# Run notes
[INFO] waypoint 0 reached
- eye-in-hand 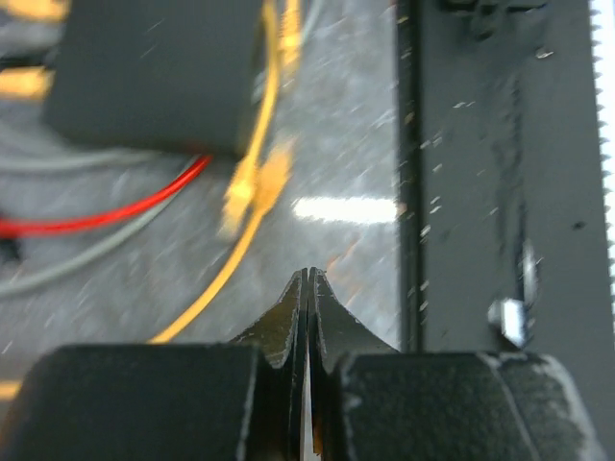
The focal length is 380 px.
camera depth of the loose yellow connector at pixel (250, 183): 20.5 cm
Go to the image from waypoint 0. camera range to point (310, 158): 23.0 cm
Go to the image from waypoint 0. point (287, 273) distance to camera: 22.0 cm
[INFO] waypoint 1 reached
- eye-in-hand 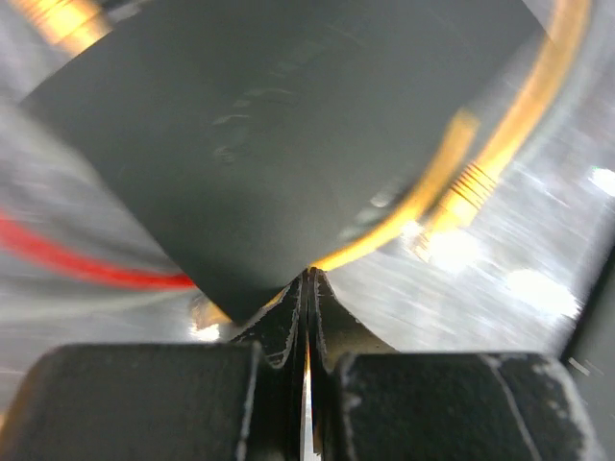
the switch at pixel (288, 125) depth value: 16.2 cm
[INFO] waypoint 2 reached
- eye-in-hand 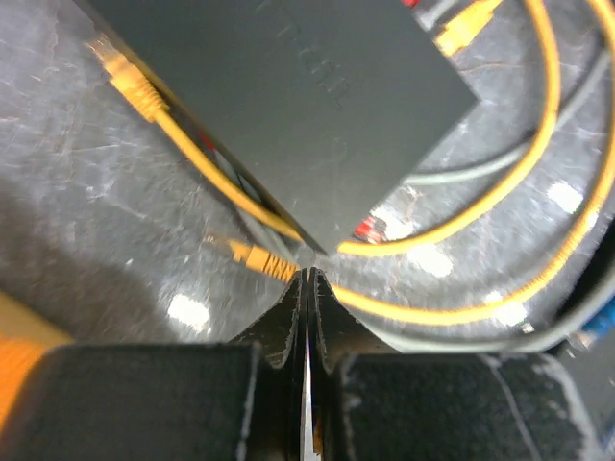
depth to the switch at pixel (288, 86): 14.8 cm
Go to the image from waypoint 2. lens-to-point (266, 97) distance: 14.6 cm
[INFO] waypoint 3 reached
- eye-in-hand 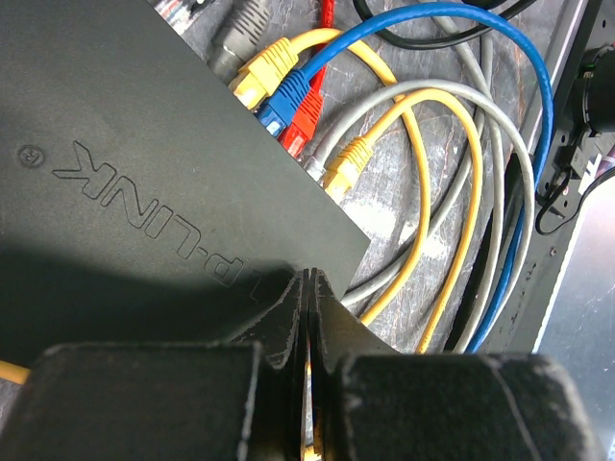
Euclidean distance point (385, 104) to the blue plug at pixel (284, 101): 7.7 cm
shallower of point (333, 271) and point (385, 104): Point (333, 271)
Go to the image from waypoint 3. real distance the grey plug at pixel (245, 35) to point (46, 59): 7.6 cm
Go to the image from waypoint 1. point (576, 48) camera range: 18.2 cm
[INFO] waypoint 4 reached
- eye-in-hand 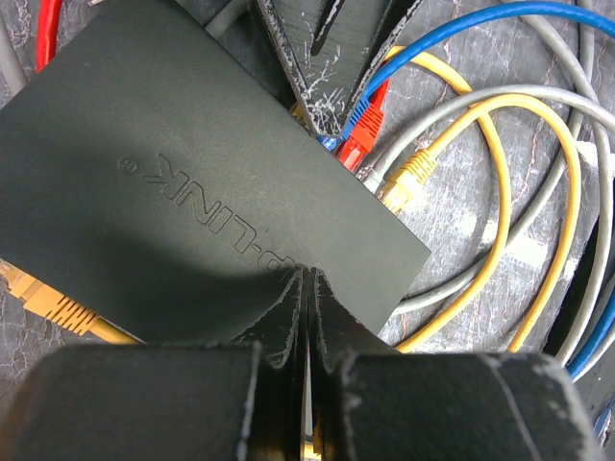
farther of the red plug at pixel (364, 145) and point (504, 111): Point (504, 111)
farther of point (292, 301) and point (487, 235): Point (487, 235)
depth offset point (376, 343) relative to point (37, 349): -7.8 cm
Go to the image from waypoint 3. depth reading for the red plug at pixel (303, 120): 15.3 cm
